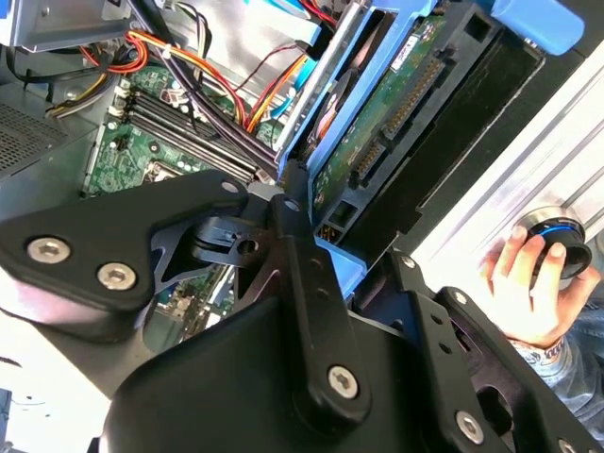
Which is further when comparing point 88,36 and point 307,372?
point 88,36

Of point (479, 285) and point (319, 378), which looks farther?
point (479, 285)

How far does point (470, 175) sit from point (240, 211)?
0.146 meters

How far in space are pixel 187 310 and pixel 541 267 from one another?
391 mm

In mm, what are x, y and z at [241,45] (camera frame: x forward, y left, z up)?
(335, 54, 161)

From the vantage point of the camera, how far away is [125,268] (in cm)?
6.9

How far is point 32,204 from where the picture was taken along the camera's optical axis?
0.319 metres

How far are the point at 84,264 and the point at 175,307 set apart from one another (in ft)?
1.340

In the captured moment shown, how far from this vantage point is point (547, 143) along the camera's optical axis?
1.201ft

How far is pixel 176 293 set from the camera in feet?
1.487

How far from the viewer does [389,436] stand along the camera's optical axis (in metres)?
0.066

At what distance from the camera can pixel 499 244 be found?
1.401 feet

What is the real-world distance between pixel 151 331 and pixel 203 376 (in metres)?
0.383

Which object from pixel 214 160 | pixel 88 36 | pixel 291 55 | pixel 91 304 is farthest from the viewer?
pixel 214 160

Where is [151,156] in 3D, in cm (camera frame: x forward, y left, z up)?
(37.7, 15.2, 6.9)

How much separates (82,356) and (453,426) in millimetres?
65

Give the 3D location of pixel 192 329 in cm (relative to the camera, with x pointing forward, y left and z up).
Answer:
(42.5, 12.5, -12.0)

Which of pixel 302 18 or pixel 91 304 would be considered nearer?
pixel 91 304

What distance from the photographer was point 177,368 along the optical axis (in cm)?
6.0

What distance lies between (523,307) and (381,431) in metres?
0.397

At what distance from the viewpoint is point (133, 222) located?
80 mm

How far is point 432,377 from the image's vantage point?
0.249 feet

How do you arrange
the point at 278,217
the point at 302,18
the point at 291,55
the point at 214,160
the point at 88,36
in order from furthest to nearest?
1. the point at 214,160
2. the point at 291,55
3. the point at 88,36
4. the point at 302,18
5. the point at 278,217
